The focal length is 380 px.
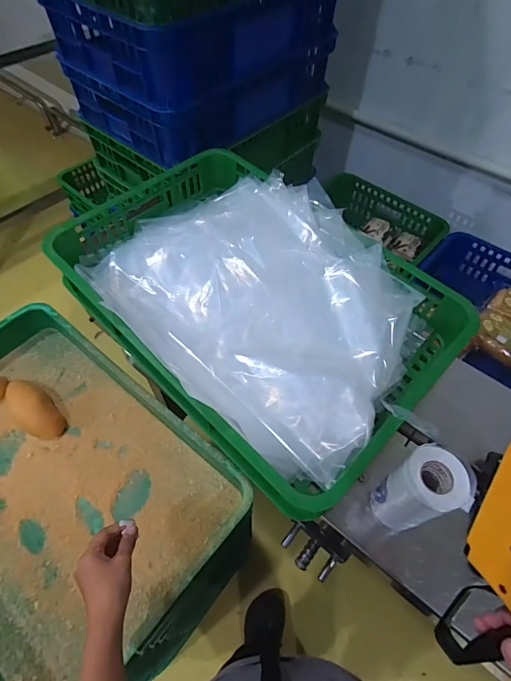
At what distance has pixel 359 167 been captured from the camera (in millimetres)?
1473

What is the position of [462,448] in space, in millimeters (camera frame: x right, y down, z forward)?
(305, 159, 566)

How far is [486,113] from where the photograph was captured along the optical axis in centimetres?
108.0

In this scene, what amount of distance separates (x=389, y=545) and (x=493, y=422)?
0.805 ft

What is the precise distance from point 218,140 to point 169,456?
69.6 cm

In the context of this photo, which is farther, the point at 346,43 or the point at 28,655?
the point at 346,43

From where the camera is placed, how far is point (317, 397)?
539 mm

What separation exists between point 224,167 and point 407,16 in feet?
2.526

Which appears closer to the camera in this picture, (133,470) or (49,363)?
(133,470)

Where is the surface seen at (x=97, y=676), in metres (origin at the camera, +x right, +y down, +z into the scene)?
(-0.155, 0.329, 0.376)

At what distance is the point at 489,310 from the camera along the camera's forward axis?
3.580 ft

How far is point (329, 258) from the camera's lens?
672mm

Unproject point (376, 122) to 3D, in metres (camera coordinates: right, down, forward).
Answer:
(0.413, -0.743, 1.311)

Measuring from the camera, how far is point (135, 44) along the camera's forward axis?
0.686m

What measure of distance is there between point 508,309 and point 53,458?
121.5 cm

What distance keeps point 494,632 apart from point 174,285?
58.8 centimetres

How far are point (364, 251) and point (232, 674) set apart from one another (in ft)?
2.048

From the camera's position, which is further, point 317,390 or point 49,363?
point 49,363

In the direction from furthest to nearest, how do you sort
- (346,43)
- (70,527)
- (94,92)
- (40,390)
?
(346,43)
(94,92)
(40,390)
(70,527)

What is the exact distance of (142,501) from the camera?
65.5cm

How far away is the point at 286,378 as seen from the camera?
558 mm

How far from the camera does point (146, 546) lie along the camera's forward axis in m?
0.615

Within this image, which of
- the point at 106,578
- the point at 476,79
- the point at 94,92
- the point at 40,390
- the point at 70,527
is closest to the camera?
the point at 106,578
